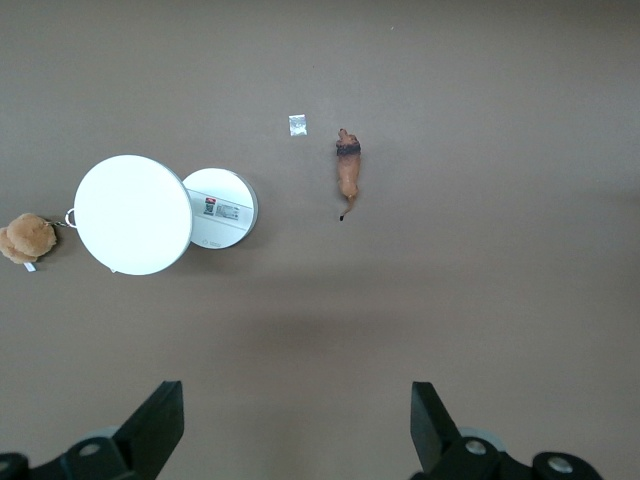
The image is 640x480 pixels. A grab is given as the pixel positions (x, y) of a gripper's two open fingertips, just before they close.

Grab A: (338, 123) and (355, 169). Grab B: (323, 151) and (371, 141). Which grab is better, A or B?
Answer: B

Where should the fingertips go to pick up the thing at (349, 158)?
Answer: [[331, 165], [366, 163]]

